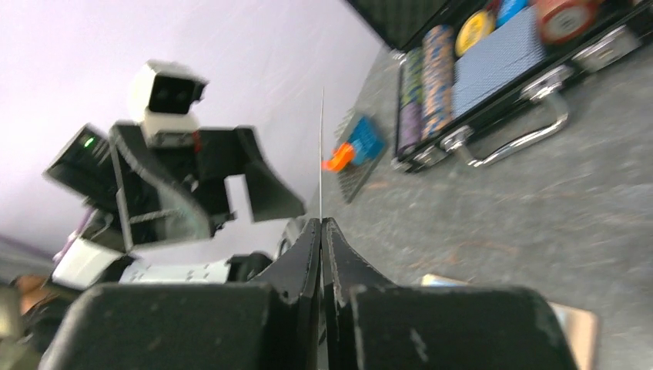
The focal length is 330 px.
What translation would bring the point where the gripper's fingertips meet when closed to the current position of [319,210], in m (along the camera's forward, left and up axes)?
(0.575, 0.009, -0.036)

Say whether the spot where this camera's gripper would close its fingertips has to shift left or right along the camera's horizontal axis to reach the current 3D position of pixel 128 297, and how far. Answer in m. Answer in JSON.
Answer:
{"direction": "left", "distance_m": 0.018}

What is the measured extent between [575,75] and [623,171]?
0.289 ft

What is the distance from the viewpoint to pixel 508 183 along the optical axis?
0.308 m

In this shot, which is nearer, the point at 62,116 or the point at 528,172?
the point at 528,172

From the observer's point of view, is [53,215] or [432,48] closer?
[432,48]

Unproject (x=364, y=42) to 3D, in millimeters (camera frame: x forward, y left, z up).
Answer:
(796, -96, 346)

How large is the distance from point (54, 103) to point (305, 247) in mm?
801

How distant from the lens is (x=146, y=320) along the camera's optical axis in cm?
3.1

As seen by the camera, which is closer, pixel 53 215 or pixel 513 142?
pixel 513 142

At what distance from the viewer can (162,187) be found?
0.788 feet

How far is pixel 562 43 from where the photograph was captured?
0.288m

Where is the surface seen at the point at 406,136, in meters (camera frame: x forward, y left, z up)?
(0.413, -0.101, 0.061)

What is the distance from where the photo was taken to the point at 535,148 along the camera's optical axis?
29.5cm

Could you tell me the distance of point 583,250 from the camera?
232 mm

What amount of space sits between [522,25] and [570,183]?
17.3 cm

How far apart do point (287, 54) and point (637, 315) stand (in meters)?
0.730

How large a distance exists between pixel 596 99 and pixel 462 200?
142 mm

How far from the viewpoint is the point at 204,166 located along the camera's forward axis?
0.313 m

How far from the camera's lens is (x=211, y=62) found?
722 mm

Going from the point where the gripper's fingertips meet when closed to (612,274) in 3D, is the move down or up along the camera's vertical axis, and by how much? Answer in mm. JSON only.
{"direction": "down", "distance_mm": 40}

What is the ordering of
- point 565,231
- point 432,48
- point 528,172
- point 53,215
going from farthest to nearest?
point 53,215 → point 432,48 → point 528,172 → point 565,231

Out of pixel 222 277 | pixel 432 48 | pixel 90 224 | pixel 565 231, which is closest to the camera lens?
pixel 565 231

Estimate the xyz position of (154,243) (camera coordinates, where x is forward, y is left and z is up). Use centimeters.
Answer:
(24.9, 12.8, -4.3)

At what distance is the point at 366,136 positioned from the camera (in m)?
0.568

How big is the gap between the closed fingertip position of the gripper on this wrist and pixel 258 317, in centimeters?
11.8

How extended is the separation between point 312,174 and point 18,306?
0.695 meters
